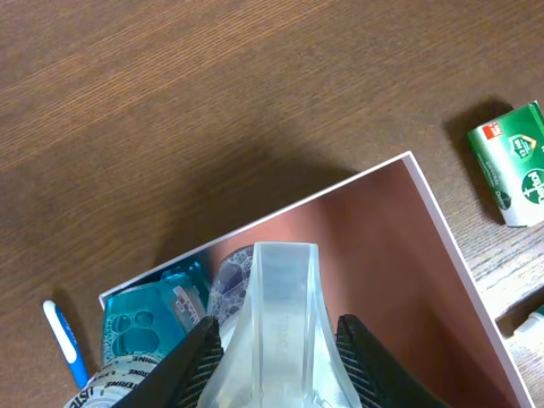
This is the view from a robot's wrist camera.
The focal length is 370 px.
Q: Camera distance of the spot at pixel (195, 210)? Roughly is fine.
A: 29 cm
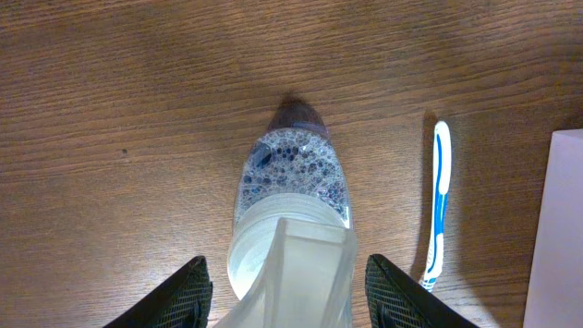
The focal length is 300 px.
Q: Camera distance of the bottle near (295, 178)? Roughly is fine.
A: 11 cm
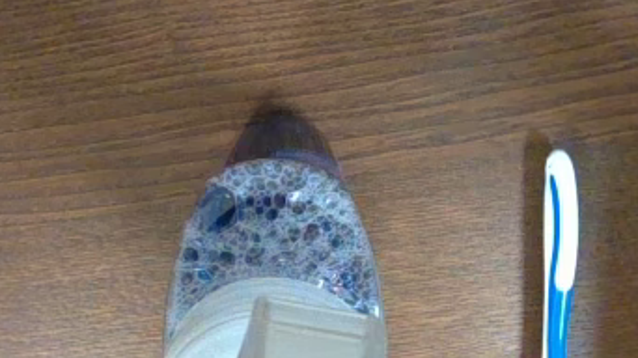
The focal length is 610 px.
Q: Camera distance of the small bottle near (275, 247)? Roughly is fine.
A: 12 cm
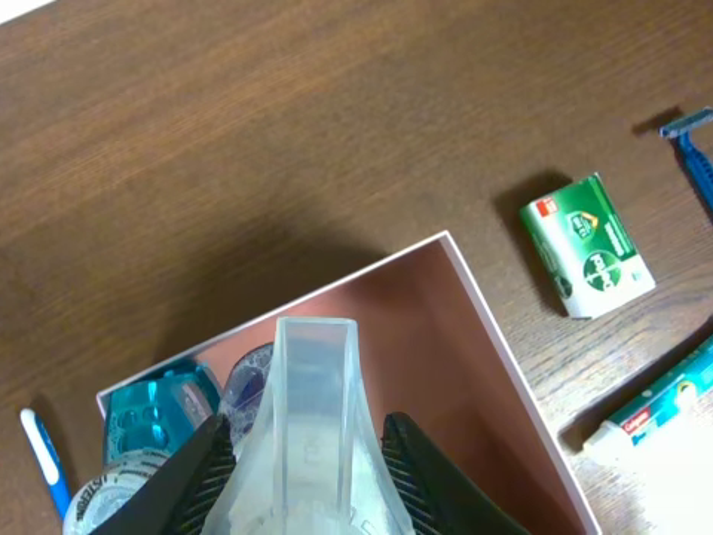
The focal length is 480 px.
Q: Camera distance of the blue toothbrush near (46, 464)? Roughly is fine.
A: 28 cm
